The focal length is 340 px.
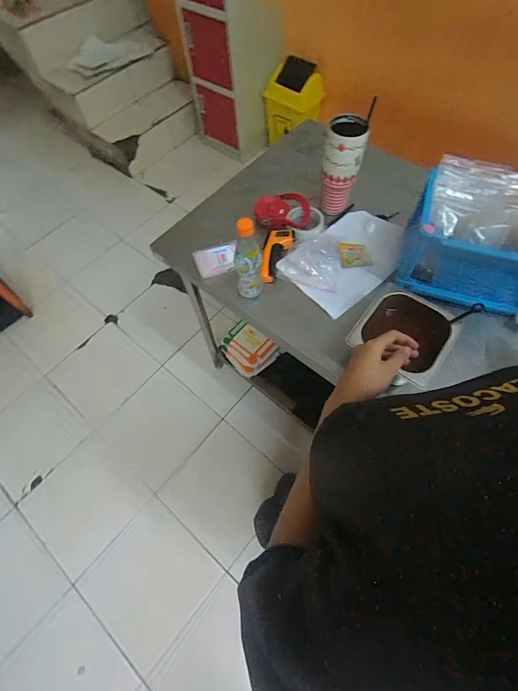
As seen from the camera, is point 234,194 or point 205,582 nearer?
point 234,194

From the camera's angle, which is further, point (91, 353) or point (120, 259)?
point (120, 259)

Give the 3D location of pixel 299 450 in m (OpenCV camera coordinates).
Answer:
(0.187, 0.479, 1.565)

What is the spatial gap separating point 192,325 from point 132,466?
741 millimetres

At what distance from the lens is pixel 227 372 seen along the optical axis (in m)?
1.79

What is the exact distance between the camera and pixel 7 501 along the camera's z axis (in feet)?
4.66

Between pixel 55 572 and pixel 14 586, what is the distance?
13.5cm

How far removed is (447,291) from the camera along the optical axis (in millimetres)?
783

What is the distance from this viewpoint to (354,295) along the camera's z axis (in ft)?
2.68

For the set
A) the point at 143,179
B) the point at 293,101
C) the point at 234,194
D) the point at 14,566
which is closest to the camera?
the point at 234,194

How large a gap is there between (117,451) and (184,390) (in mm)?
406

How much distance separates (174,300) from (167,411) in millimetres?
592

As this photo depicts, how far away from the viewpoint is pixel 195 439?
1.67 meters

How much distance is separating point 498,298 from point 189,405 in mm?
1370

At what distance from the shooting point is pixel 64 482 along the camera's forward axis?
4.805 feet

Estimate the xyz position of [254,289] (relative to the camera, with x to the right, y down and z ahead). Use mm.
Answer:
(-10, -129, 793)

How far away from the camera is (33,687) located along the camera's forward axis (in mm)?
1182

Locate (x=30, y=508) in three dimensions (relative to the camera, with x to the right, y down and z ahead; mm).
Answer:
(-945, 676, 1416)

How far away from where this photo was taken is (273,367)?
1.48m

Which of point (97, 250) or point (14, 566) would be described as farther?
point (97, 250)

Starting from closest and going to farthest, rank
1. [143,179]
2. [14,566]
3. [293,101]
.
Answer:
1. [14,566]
2. [293,101]
3. [143,179]

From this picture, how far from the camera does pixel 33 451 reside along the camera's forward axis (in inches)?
59.65

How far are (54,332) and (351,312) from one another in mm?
1860
